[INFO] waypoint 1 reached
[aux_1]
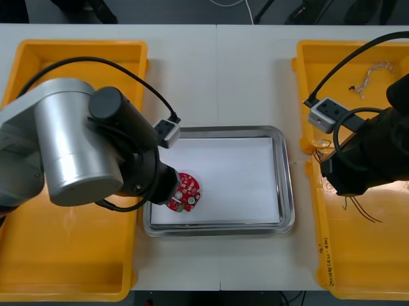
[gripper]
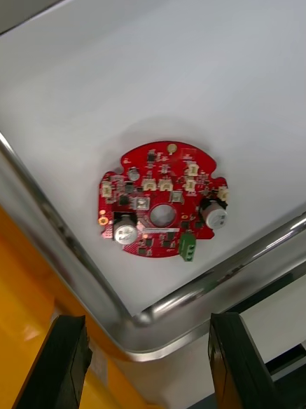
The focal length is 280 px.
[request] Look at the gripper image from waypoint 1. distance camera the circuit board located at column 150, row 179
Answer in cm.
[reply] 18.1
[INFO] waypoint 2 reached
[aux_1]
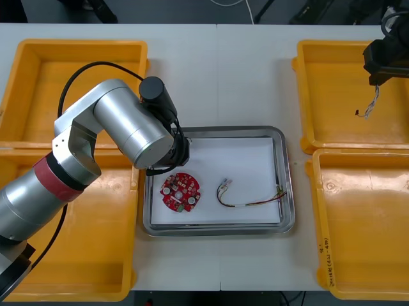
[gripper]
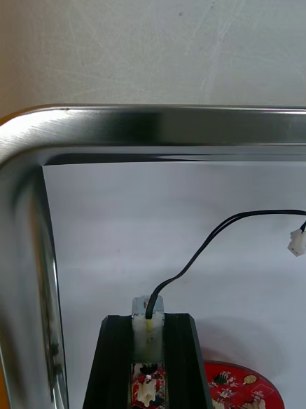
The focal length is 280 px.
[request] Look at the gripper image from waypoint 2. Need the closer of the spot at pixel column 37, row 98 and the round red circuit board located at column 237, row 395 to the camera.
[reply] spot at pixel column 37, row 98
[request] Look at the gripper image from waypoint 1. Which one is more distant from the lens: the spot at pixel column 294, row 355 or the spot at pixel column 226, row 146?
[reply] spot at pixel column 294, row 355
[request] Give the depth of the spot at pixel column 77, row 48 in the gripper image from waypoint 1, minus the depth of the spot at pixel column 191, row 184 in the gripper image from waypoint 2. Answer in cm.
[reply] 4.6
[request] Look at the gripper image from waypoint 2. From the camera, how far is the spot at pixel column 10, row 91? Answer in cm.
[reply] 10.1
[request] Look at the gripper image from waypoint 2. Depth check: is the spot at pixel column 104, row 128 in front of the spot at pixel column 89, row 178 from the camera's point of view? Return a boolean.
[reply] True
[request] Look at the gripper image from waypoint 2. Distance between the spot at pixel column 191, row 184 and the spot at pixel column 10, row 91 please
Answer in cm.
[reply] 7.9
